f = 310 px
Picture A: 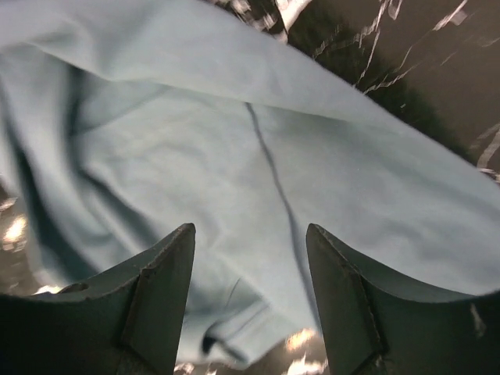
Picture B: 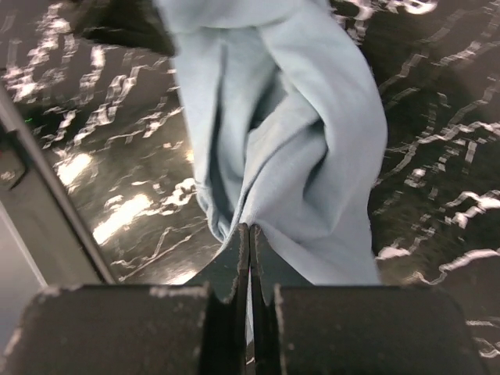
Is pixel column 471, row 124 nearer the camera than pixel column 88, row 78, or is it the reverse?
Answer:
pixel column 471, row 124
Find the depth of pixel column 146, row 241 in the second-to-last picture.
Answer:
23.4 cm
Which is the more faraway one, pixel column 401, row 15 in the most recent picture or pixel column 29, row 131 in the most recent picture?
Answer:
pixel column 29, row 131 in the most recent picture
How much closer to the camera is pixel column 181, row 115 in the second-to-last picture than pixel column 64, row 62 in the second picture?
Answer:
22.4 cm
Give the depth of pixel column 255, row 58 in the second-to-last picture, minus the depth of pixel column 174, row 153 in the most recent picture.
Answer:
-21.6 cm
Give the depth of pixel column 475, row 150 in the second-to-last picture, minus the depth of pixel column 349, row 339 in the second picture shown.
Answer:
13.5 cm
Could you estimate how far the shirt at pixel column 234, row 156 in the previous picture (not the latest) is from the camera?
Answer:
20.5 cm
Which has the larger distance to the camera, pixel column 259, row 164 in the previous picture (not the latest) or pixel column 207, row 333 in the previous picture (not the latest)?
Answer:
pixel column 207, row 333 in the previous picture (not the latest)
